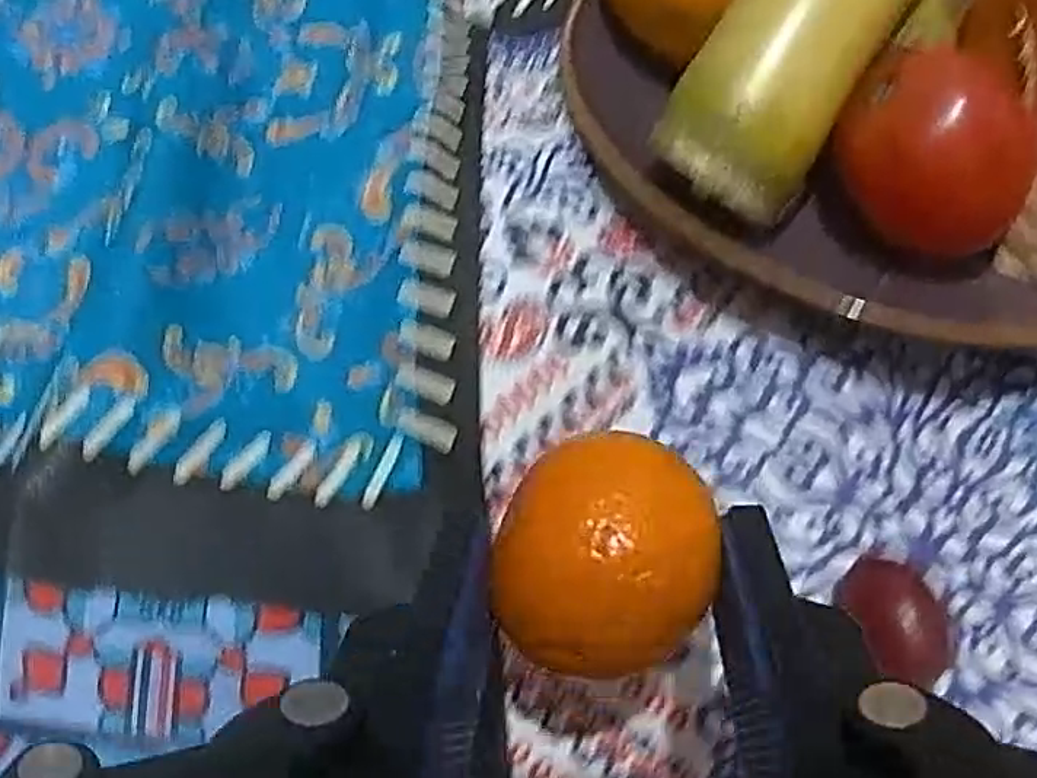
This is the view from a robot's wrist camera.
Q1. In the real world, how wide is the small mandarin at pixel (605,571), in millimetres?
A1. 29

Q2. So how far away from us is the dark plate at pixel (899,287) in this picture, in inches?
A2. 7.8

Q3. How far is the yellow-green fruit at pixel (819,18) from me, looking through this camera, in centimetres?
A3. 19.1

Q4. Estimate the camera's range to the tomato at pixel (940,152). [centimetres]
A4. 18.2

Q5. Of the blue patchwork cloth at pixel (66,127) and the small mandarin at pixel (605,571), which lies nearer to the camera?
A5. small mandarin

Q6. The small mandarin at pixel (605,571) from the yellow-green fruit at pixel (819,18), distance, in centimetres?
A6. 13.8

